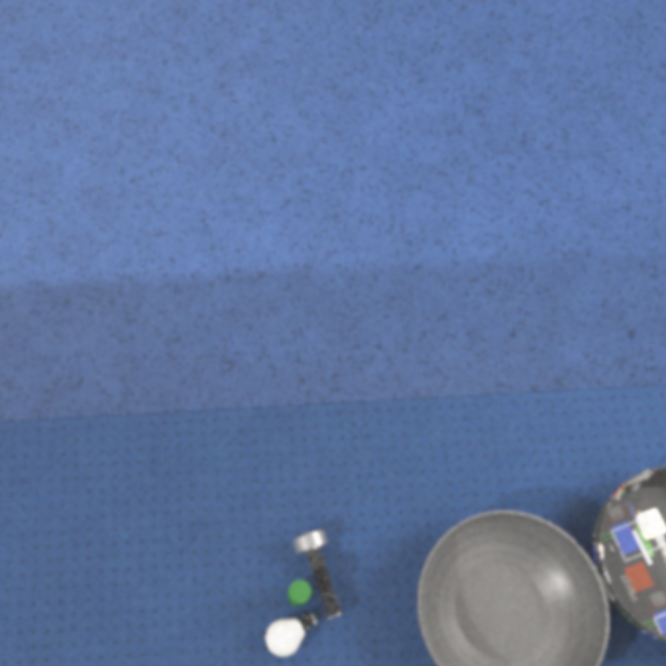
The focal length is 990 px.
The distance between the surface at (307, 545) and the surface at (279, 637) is 79 millimetres.
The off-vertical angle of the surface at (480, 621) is 90 degrees.
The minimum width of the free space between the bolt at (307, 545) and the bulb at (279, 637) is 9 millimetres.
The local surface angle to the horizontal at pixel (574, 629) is 38 degrees.
